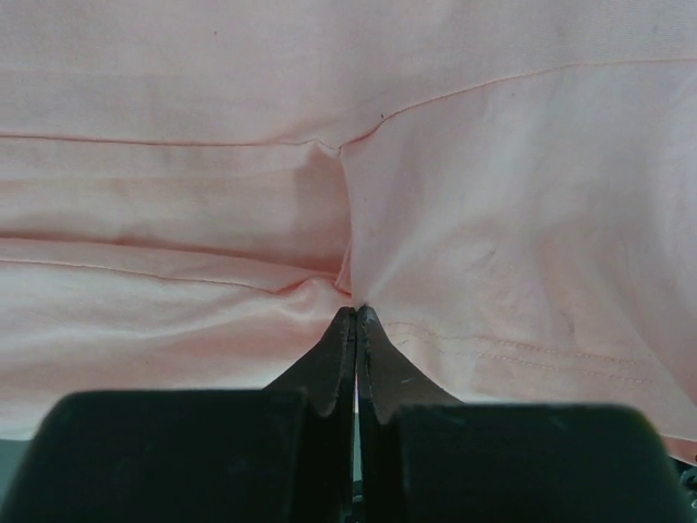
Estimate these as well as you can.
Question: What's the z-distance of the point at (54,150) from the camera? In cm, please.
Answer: Estimated at 14.4 cm.

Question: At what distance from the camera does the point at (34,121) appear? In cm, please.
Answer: Estimated at 13.9 cm.

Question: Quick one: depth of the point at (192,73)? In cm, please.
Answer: 14.2 cm.

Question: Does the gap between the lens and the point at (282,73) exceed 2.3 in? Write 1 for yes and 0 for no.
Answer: 1

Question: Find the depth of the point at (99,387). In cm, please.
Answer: Its depth is about 16.9 cm.

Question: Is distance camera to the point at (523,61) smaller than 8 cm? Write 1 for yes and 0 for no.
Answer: 0

